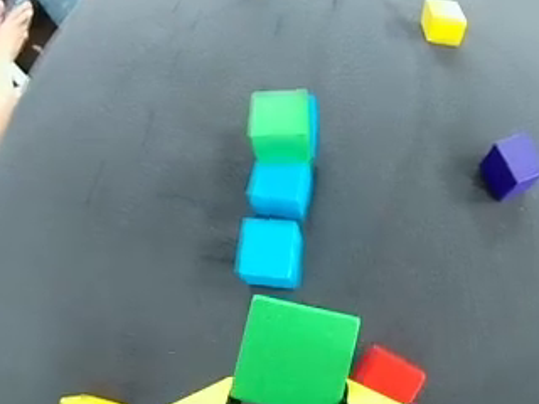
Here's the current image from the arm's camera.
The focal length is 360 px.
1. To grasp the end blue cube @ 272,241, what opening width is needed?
3.3 centimetres
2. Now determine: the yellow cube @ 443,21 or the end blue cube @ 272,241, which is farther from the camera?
the yellow cube
